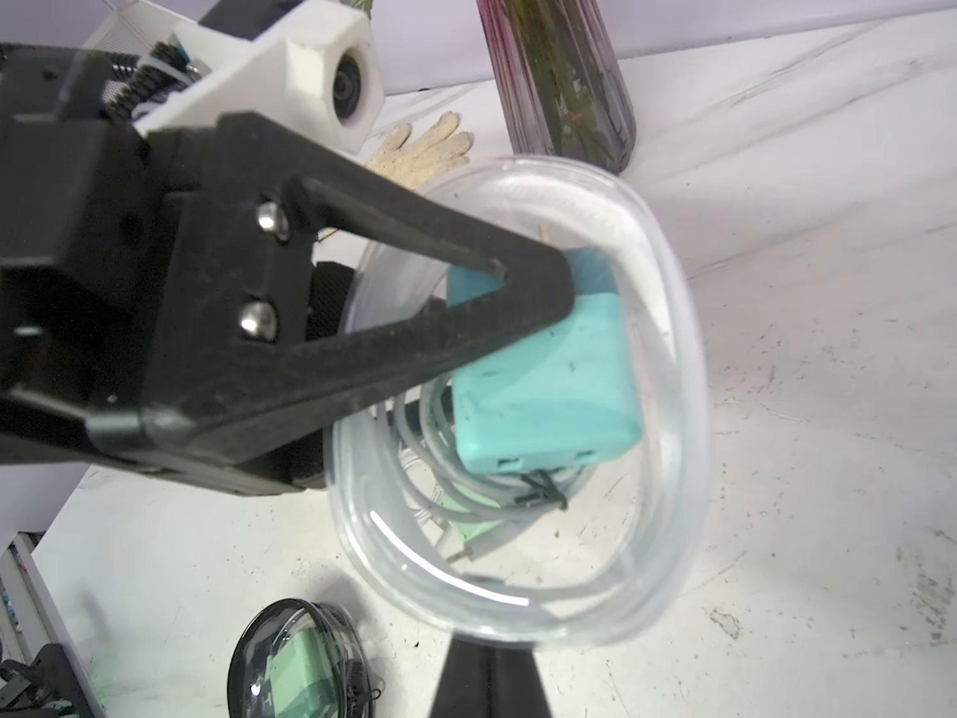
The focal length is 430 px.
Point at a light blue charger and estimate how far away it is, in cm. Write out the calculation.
Location: (545, 399)
Edges: (452, 378), (628, 349)
Apparent size = √((628 − 452)² + (378 − 349)²) = 178 px
Actual size ≈ 4.0 cm
Distance = focal length × actual size / apparent size = 430 × 4.0 / 178 = 9.7 cm
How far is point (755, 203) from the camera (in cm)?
30.9
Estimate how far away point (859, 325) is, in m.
0.249
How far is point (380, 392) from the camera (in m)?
0.085
